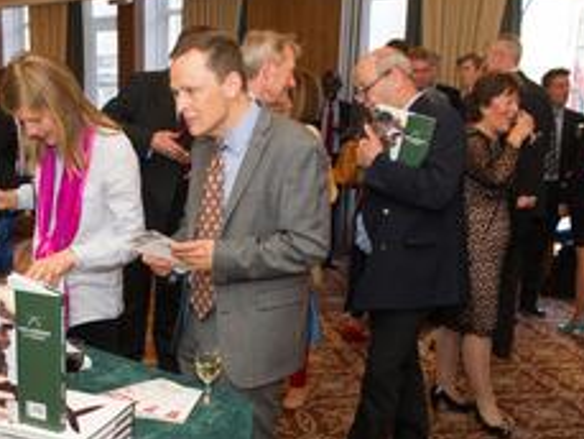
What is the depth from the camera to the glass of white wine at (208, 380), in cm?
201.4
